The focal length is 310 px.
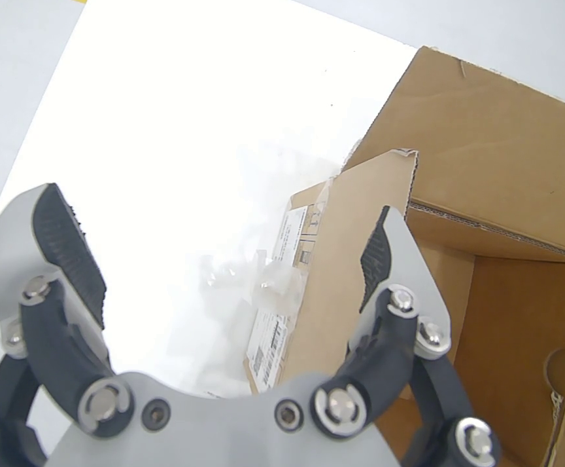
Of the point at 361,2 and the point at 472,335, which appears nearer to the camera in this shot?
the point at 472,335

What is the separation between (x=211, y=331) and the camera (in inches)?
16.64

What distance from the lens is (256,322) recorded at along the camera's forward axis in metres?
0.429

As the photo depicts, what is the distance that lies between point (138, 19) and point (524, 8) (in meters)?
1.841

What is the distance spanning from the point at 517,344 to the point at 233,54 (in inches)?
20.83

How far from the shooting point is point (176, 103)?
1.343ft

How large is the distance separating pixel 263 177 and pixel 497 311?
0.357 m

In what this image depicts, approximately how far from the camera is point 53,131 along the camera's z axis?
0.361 meters

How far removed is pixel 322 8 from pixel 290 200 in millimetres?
1083

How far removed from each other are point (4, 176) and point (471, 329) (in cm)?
126.0

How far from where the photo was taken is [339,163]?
480 mm

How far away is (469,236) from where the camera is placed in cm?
38.8

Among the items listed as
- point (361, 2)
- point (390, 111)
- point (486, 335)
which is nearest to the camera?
point (390, 111)

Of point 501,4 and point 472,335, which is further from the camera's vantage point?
point 501,4

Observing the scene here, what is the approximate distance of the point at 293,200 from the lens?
427mm

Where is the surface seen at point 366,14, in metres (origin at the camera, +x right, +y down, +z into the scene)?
(0.340, -0.859, 1.190)

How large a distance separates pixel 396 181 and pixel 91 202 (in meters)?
0.366

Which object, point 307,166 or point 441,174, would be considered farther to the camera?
point 307,166

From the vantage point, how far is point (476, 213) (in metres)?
0.317

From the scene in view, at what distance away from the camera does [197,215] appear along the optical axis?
1.371 feet

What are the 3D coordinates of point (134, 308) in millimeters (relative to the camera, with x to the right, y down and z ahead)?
(-193, 100, 395)

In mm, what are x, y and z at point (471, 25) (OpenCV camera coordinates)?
(806, -872, 1325)

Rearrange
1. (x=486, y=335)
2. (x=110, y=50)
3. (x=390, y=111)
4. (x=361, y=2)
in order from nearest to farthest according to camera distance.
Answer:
(x=390, y=111) → (x=110, y=50) → (x=486, y=335) → (x=361, y=2)
